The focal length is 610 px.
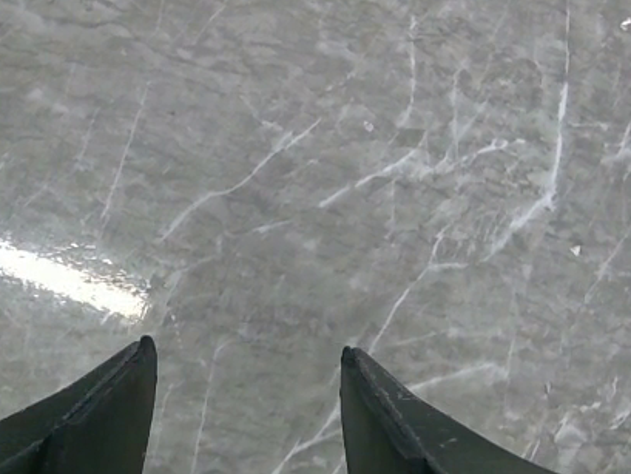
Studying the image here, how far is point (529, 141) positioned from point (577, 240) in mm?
79

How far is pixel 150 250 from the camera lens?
0.340 metres

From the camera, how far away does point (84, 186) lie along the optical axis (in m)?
0.335

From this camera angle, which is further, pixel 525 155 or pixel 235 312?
pixel 525 155

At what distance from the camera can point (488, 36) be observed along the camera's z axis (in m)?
0.460

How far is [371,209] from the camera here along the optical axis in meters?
0.396

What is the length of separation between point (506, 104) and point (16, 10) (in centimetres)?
32.9

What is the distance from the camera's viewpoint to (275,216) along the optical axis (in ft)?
1.219

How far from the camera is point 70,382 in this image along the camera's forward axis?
31.0 cm

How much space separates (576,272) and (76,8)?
37.4 centimetres

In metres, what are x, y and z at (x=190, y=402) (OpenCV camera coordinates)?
(-0.070, 0.093, 0.330)

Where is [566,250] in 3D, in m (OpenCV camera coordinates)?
(0.179, 0.011, 0.444)

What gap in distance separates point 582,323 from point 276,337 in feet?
0.741

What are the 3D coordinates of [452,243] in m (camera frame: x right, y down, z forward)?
(0.091, 0.005, 0.412)

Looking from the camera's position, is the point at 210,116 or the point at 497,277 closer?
the point at 210,116

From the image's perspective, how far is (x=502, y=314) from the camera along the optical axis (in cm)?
41.4

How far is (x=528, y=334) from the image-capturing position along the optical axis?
0.418 m

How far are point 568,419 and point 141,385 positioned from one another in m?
0.367

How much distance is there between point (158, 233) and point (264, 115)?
10.2 cm

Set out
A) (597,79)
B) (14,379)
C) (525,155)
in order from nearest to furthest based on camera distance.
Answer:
(14,379)
(525,155)
(597,79)

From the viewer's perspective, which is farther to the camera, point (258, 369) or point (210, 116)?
point (210, 116)

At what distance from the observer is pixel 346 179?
39.4cm

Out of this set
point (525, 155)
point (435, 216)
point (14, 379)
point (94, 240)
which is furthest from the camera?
point (525, 155)
